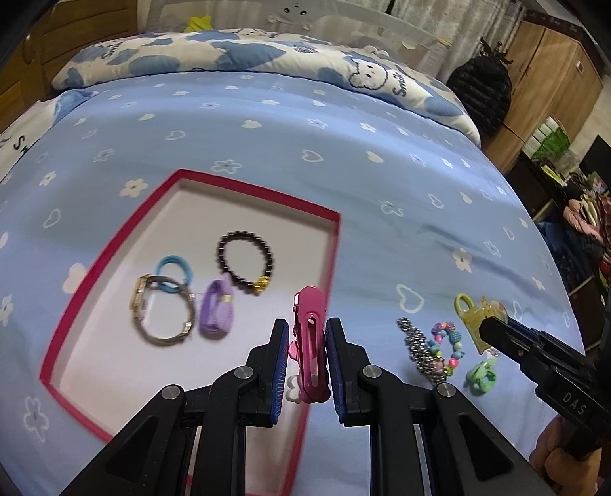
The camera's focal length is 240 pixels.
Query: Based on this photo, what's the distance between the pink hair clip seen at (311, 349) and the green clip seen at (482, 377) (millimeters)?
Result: The direct distance between the pink hair clip seen at (311, 349) and the green clip seen at (482, 377) works out to 219mm.
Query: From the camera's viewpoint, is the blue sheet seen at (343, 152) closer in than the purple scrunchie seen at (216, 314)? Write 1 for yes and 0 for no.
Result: 0
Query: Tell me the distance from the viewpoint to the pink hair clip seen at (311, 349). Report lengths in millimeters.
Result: The range from the camera to the pink hair clip seen at (311, 349) is 110mm.
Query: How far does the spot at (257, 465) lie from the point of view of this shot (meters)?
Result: Looking through the camera, the spot at (257, 465) is about 0.122m away.
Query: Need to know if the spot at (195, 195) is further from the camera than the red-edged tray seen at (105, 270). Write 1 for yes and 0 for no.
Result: 1
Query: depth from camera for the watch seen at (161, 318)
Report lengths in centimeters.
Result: The watch seen at (161, 318) has a depth from the camera of 17.8cm.
